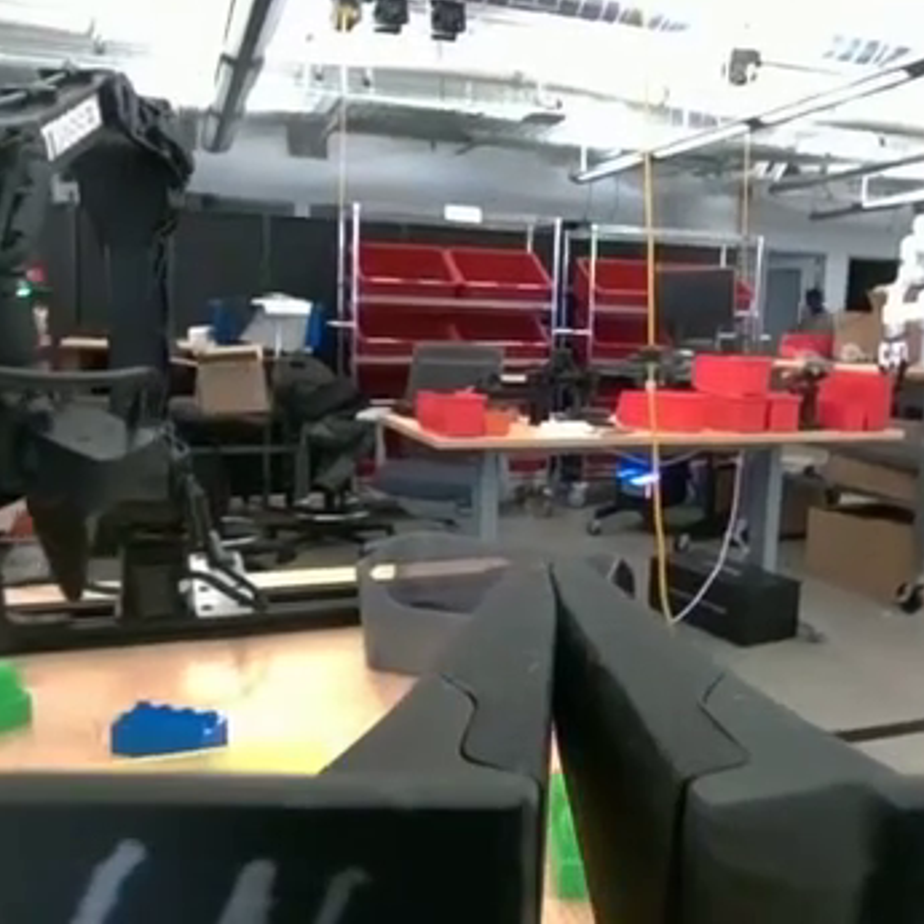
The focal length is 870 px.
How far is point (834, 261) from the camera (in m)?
5.311
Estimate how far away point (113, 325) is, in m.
0.673
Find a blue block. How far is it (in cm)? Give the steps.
Position in the image: (154, 732)
Edges: (111, 729), (226, 729)
Span in the image = 226 − 111 = 115 px
True span ≈ 6.9 cm
Distance = focal length × true span ÷ span in the image = 870 × 6.9 ÷ 115 = 52.2 cm
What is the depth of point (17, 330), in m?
0.440
